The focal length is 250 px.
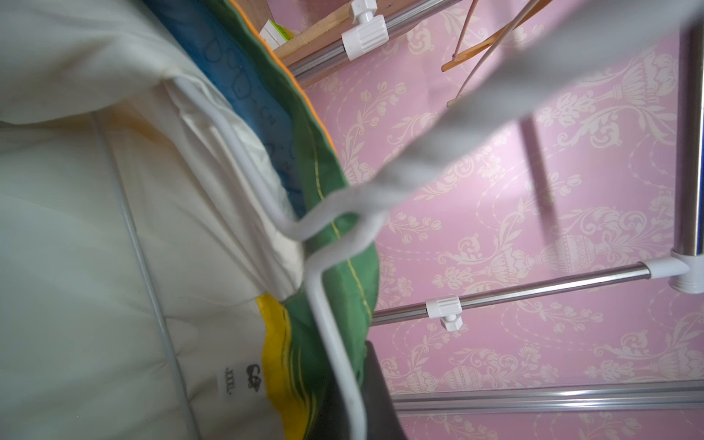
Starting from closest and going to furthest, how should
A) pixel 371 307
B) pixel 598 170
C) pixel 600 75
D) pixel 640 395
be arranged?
1. pixel 371 307
2. pixel 600 75
3. pixel 598 170
4. pixel 640 395

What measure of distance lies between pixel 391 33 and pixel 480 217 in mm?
415

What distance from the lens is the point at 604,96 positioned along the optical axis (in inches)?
17.92

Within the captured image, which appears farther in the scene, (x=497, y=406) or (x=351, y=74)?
(x=497, y=406)

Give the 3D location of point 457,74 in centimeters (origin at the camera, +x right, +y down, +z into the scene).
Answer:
(21.3, -26.6, 49.9)

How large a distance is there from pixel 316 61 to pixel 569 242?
598 mm

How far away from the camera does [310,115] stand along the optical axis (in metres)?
0.086

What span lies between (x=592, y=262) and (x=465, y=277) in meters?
0.252

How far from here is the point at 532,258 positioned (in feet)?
1.801

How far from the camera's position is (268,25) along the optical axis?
0.381 meters

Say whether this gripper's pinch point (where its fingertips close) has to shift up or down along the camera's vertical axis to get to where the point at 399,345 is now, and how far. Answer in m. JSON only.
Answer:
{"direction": "down", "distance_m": 0.285}

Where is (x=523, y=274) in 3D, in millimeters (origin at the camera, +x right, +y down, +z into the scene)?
(389, 125, 562)

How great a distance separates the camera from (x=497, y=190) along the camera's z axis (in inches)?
20.97

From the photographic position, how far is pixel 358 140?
574mm

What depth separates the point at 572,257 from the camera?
53.0 cm

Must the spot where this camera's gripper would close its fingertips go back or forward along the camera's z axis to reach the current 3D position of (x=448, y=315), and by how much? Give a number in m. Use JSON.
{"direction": "forward", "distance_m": 0.289}

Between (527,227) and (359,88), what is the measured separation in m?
0.466

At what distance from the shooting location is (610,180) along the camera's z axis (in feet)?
1.584

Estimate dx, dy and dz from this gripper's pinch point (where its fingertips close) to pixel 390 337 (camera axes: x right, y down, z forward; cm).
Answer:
(10.4, 26.3, 58.7)

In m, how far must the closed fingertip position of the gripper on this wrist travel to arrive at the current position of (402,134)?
0.517

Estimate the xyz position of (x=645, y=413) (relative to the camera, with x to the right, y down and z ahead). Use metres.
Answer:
(0.627, 0.396, 0.528)

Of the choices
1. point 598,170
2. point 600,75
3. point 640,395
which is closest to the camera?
point 600,75

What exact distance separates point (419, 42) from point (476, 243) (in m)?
0.421

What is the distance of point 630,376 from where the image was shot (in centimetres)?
55.9

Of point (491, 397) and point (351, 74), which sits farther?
point (491, 397)

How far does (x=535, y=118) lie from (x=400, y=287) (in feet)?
1.479

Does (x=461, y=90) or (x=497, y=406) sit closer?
(x=461, y=90)
